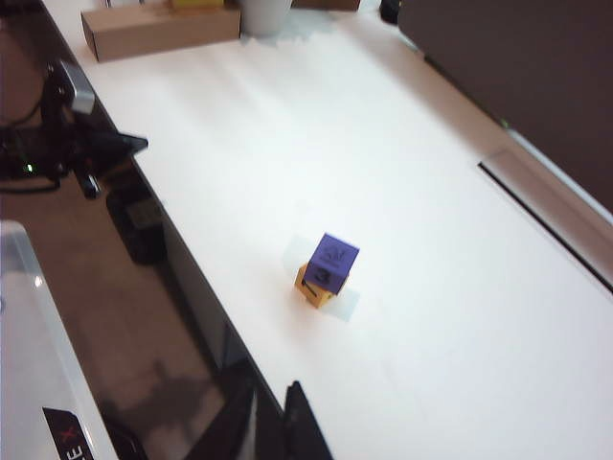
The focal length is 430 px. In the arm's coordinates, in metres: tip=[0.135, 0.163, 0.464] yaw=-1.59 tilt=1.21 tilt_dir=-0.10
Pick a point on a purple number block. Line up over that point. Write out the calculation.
Purple number block: pixel (329, 267)
Going straight down, the gripper lands: below the image
Offset right in the image ~ 0.099 m
Offset up in the image ~ 0.257 m
Image right, in the arm's axes = (cos(yaw), sin(yaw)) = (cos(-1.59), sin(-1.59)) = (-0.019, -1.000)
Image up, in the arm's axes = (-sin(yaw), cos(yaw)) = (1.000, -0.019)
Move = offset right * image right + offset up * image up = 0.099 * (-0.019, -1.000) + 0.257 * (1.000, -0.019) = (0.255, -0.104) m
Target = tip + move = (0.135, 0.163) + (0.255, -0.104) = (0.390, 0.059) m
Length of the move = sqrt(0.255**2 + (-0.104)**2) = 0.275 m
Already lined up (within 0.02 m)? 0.275 >= 0.02, so no
